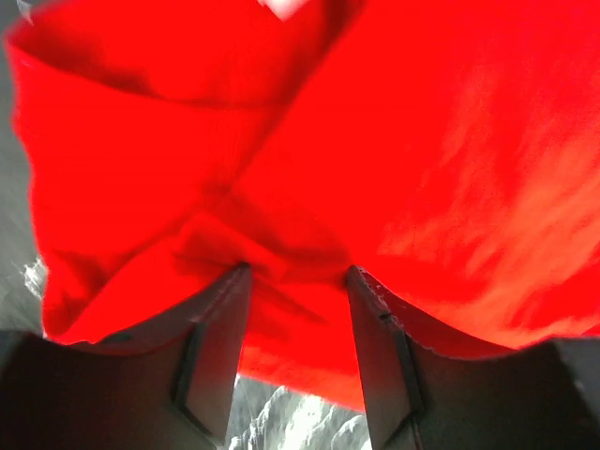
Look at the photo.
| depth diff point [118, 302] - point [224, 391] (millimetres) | 35 |
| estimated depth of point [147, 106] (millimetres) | 118 |
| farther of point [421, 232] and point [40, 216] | point [421, 232] |
